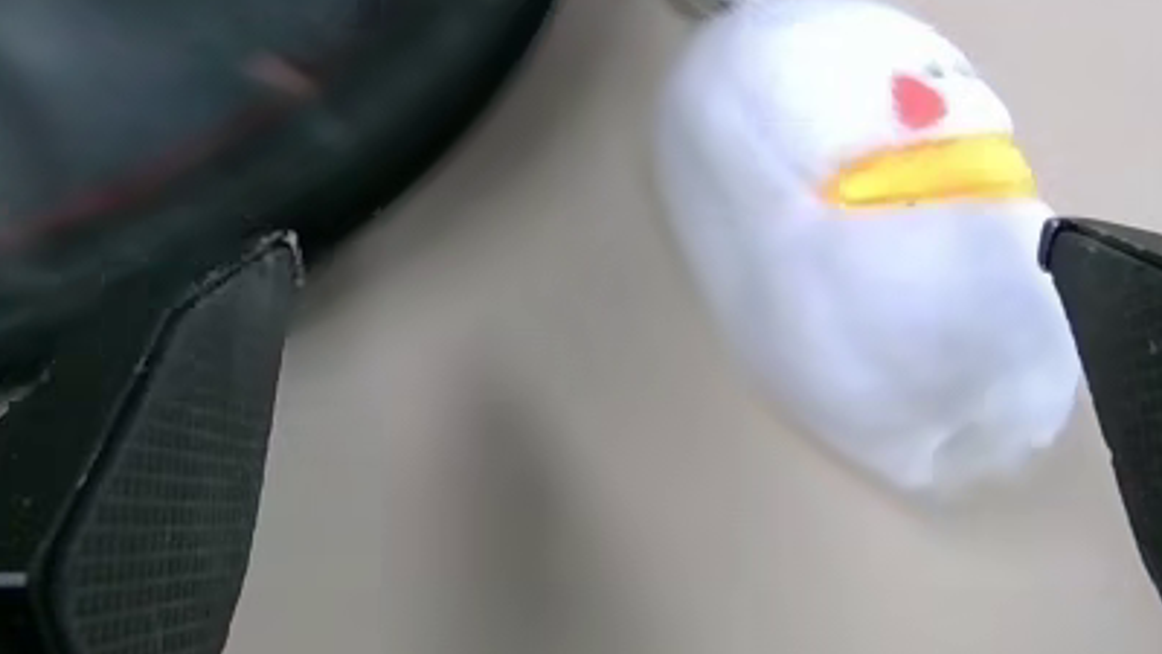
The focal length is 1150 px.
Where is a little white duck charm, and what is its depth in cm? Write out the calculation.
Location: (875, 228)
Edge pixels: (716, 316), (1026, 161)
Size in pixels = sqrt((1026 - 716)^2 + (316 - 161)^2) = 347 px
Actual size ≈ 4.8 cm
Depth = focal length * actual size / size in pixels = 1150 * 4.8 / 347 = 15.9 cm
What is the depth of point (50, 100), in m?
0.14
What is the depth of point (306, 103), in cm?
14.6
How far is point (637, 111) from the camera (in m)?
0.18
